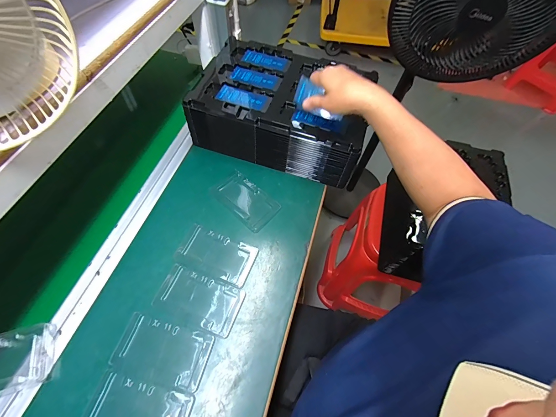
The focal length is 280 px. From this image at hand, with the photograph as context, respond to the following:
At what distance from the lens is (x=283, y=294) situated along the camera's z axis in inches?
17.78

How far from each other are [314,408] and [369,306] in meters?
0.81

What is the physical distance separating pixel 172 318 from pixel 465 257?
0.39 m

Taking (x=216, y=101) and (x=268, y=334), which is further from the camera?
(x=216, y=101)

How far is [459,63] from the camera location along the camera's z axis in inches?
25.66

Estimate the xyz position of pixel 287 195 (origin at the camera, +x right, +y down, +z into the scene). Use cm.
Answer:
(1.9, -2.7, 54.6)

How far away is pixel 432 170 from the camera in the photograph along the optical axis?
0.38 metres

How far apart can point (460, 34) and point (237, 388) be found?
795 mm

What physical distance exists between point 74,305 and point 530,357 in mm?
540

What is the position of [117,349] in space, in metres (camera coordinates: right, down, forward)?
(-0.227, 0.199, 0.390)

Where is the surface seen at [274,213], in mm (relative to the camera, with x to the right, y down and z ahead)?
(-6, 10, 523)

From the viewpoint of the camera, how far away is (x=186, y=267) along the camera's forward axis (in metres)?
0.46

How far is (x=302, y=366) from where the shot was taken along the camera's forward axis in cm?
50.5

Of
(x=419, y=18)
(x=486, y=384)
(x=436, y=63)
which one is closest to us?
(x=486, y=384)

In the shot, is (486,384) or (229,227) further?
(229,227)

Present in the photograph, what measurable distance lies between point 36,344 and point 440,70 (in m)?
0.95

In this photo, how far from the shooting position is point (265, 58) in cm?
57.9

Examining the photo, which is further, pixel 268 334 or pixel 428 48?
pixel 428 48

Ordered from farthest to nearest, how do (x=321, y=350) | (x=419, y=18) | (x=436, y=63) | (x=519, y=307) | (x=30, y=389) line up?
(x=436, y=63) > (x=419, y=18) > (x=321, y=350) > (x=30, y=389) > (x=519, y=307)

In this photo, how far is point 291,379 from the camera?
52.0cm

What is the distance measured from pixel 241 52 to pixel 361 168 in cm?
86.7

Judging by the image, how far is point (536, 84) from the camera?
1.82m

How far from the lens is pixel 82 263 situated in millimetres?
480
